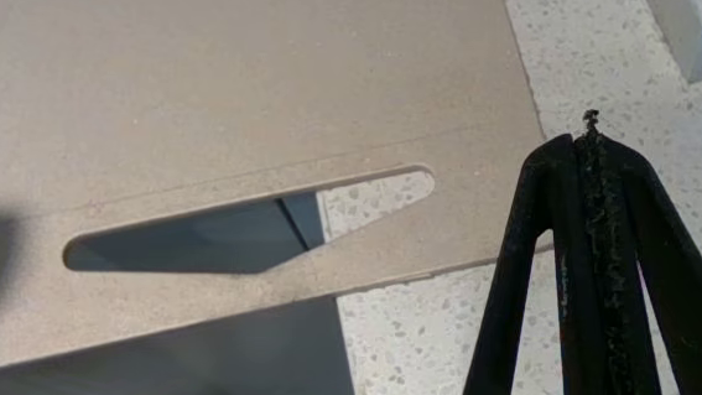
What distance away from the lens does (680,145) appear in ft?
1.019

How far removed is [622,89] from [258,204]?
16.0cm

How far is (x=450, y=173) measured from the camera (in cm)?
32.4

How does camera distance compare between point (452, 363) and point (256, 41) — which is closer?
point (452, 363)

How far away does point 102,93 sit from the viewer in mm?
367

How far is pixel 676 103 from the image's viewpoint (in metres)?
0.321

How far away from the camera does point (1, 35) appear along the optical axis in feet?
1.274

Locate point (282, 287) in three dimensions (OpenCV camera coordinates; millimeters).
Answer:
(-24, 34, 315)

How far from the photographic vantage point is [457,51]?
0.351m

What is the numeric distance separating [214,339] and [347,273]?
0.250 ft

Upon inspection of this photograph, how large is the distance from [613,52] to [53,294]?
0.248 metres

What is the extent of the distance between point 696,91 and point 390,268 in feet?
0.494

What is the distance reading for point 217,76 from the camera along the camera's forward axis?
1.189 ft

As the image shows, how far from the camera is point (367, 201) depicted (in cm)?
32.8

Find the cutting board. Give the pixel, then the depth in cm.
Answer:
[233,27], 37.3 cm

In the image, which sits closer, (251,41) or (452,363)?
(452,363)

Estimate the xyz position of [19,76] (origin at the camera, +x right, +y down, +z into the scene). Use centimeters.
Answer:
(-14.0, -5.2, 37.7)
